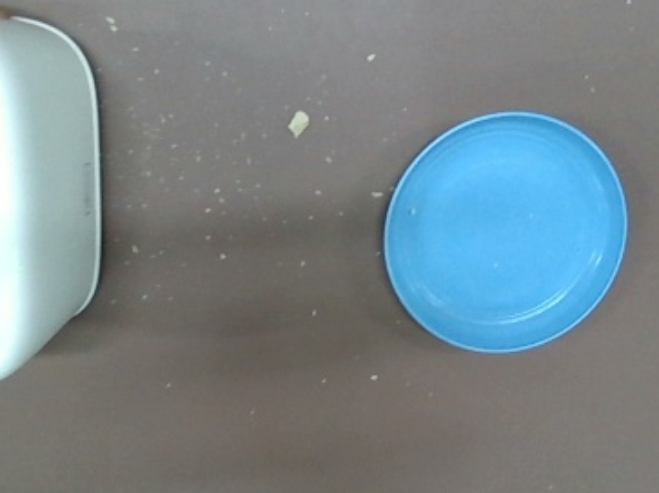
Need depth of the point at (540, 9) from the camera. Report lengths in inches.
Roughly 21in from the viewpoint.
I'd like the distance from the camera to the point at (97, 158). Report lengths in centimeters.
Roughly 54cm.
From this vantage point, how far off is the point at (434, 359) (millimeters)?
About 608mm.
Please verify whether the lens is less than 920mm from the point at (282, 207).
yes
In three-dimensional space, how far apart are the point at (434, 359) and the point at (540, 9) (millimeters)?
Approximately 299mm.
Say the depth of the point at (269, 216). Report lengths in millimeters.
572mm or so.
